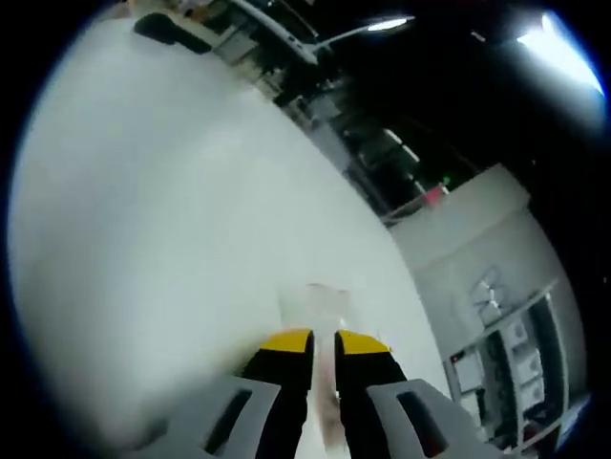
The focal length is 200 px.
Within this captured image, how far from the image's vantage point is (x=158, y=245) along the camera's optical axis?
0.08 meters

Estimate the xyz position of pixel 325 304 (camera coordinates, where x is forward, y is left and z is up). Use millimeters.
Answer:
(175, -5, -60)

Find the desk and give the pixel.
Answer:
(143, 191)

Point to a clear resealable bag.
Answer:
(320,304)

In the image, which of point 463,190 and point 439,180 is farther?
point 439,180

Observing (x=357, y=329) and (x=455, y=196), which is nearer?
(x=357, y=329)

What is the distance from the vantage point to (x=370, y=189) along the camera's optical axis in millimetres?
2393

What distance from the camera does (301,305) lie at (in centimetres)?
14.9

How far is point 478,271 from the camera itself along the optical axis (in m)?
2.17

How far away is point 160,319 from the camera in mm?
62

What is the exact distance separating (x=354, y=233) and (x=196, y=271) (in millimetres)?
319

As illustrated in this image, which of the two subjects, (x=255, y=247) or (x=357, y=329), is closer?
(x=255, y=247)

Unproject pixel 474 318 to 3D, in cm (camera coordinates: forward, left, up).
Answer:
(201.9, -215.3, -112.3)

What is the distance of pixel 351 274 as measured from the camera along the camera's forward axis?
0.27m

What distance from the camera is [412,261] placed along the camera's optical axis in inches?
103.75

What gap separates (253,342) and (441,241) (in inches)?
115.55

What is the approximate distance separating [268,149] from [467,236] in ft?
9.54

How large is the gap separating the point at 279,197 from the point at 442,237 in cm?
286.2

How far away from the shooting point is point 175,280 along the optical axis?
0.254ft
